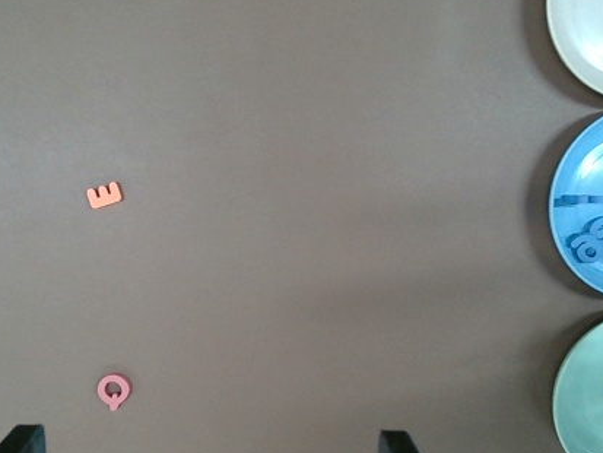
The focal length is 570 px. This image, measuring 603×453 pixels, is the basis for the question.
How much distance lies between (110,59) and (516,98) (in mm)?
413

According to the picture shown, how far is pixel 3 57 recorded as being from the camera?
54.1 centimetres

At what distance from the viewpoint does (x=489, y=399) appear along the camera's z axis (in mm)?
624

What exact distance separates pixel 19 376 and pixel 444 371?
45.2 cm

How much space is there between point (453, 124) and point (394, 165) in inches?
2.85

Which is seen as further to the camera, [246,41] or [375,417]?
[375,417]

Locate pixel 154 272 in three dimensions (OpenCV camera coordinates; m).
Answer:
(-0.153, 0.048, 0.574)

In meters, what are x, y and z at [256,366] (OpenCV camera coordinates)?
(-0.048, 0.148, 0.593)

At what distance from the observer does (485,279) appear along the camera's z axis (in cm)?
61.3

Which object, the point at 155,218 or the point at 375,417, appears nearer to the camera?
the point at 155,218

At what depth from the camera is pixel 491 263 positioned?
61.3 centimetres

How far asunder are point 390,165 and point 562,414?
12.66 inches

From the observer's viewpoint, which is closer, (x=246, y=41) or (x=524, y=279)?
(x=246, y=41)

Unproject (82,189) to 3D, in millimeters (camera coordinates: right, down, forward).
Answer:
(-223, -38, 560)

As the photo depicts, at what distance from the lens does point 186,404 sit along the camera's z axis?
58.8cm

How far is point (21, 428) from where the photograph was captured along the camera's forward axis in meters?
0.14

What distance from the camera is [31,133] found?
1.804 ft

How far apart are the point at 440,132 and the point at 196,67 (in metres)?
0.26

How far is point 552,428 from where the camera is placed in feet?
2.08

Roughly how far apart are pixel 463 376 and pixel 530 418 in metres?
0.09

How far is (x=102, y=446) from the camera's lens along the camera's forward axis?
1.909ft
